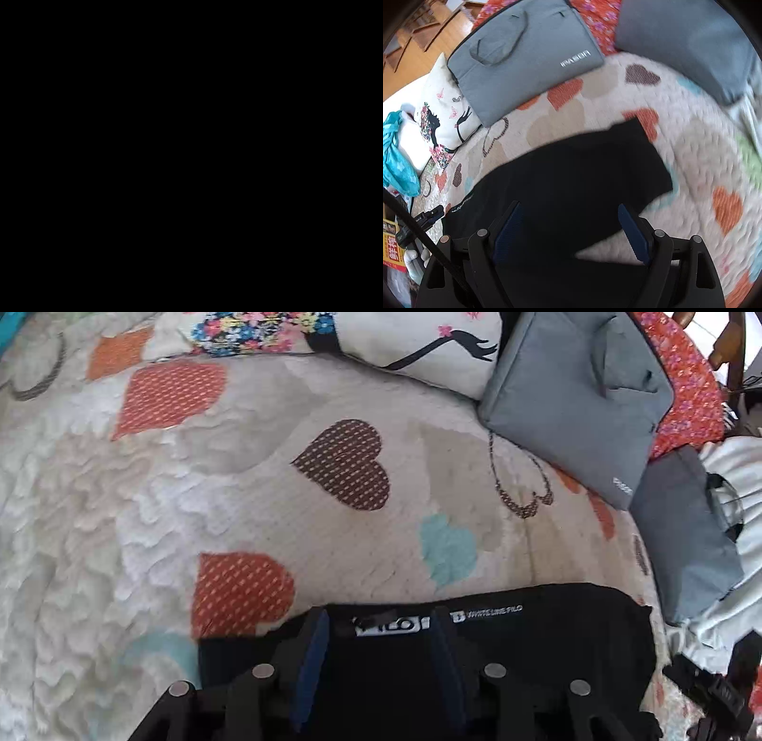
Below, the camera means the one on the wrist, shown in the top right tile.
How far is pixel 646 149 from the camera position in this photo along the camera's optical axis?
149 mm

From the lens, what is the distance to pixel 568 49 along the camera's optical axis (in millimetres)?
255

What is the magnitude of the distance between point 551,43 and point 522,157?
270 millimetres

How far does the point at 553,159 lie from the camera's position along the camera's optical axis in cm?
19.8

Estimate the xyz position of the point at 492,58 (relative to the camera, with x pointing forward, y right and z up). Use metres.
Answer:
(0.257, -0.195, 0.263)

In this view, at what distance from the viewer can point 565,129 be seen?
23.1 cm

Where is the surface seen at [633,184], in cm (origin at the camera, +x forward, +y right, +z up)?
(14.2, 6.6, -2.2)

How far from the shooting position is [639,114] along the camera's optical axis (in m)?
0.19

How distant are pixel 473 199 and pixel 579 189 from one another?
238 mm

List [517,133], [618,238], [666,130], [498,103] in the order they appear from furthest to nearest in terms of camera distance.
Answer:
[498,103]
[517,133]
[666,130]
[618,238]

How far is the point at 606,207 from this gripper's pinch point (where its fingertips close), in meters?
0.04

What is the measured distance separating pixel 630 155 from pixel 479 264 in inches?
6.49

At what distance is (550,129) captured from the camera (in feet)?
0.80

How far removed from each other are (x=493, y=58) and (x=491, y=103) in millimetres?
125

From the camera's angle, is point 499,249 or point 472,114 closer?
point 499,249

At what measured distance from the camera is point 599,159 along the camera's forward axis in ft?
0.56

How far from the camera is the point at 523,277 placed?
0.13m

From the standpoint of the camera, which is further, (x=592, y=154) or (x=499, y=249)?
(x=592, y=154)

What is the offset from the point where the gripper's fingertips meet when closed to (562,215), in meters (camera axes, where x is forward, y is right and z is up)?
(0.031, -0.010, -0.024)

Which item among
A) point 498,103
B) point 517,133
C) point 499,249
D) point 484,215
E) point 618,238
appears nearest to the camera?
point 499,249

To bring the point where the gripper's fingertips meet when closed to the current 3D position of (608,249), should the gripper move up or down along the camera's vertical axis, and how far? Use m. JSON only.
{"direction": "down", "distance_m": 0.053}

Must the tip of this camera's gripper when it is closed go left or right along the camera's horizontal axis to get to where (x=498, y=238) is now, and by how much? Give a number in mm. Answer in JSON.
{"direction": "left", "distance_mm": 39}

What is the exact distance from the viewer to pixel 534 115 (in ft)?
0.94

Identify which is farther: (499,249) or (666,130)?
(666,130)

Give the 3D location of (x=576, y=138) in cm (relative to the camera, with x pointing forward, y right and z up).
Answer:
(20.0, 0.8, 3.4)

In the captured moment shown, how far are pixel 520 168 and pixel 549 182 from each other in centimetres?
6.2

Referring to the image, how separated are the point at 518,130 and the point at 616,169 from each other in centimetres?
22.2
